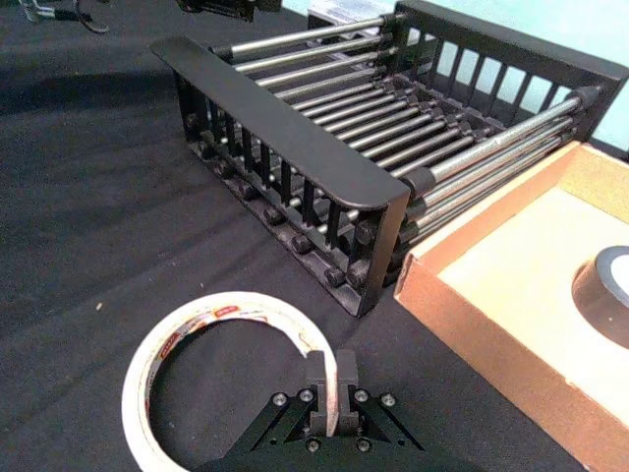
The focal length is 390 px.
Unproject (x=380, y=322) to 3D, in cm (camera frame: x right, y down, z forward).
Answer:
(3.6, 4.5, 21.7)

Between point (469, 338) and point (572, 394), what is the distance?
47 mm

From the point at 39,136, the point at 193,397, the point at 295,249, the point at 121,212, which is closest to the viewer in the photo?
the point at 193,397

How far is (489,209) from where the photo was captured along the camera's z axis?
0.239 meters

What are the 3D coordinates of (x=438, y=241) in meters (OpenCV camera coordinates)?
(0.066, 0.000, 0.209)

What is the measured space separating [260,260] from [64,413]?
12.5cm

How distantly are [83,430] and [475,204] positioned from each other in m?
0.239

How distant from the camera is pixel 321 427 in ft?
0.493

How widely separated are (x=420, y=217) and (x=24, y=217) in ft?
0.845

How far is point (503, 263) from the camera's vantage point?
0.253 metres

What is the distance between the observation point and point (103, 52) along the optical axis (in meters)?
0.469

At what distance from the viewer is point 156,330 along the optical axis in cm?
18.6

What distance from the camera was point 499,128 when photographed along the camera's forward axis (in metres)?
0.350

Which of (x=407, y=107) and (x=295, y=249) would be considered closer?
(x=295, y=249)

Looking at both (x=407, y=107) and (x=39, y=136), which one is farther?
(x=407, y=107)

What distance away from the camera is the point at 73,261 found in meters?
0.234

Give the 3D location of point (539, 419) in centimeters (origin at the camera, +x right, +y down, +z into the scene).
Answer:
(10.3, 8.2, 17.8)

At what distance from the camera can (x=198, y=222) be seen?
266mm

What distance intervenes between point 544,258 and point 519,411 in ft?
0.381

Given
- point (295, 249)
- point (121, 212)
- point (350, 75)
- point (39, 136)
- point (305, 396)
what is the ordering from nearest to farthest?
point (305, 396)
point (295, 249)
point (121, 212)
point (39, 136)
point (350, 75)

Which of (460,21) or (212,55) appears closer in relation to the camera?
(212,55)

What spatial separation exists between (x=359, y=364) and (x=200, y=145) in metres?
0.217

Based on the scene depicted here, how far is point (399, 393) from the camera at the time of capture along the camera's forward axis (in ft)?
0.616
